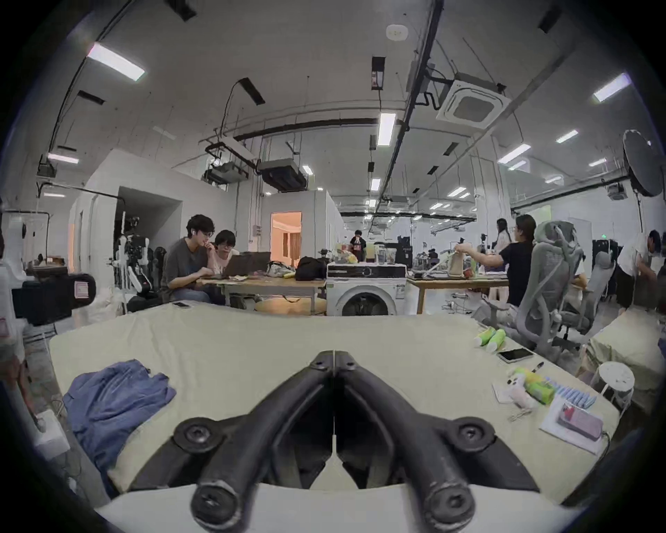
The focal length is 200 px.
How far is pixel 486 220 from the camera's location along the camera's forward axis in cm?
493.2

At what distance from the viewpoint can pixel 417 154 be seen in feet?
22.301

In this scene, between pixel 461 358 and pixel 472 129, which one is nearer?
pixel 461 358

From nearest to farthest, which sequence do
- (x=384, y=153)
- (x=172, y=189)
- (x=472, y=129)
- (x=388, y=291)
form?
(x=388, y=291)
(x=172, y=189)
(x=472, y=129)
(x=384, y=153)

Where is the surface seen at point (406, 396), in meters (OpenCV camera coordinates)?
(0.181, 0.319, 0.399)

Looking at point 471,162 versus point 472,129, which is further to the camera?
point 471,162

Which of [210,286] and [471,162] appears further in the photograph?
[471,162]

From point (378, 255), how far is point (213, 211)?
5.544 meters

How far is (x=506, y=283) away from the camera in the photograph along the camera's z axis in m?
1.186

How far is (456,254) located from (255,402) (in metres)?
1.537

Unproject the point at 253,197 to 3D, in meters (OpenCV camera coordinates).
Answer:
(-2.657, -2.311, 5.967)

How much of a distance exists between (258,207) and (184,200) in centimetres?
264.0

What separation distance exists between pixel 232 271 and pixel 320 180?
779.3 centimetres

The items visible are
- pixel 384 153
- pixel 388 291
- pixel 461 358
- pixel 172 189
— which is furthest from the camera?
pixel 384 153

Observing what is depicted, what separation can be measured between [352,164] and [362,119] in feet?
16.034

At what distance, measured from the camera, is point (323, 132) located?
5.826m

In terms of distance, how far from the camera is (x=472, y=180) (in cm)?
574.9

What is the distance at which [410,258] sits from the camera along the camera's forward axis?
25.850 ft

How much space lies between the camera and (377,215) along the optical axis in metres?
8.106

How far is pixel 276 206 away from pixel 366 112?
4.133m

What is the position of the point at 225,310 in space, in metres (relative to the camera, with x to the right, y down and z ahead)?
(-0.688, 0.278, 1.128)

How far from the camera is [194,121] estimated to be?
411.5 cm

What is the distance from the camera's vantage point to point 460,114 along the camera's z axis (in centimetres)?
211.9
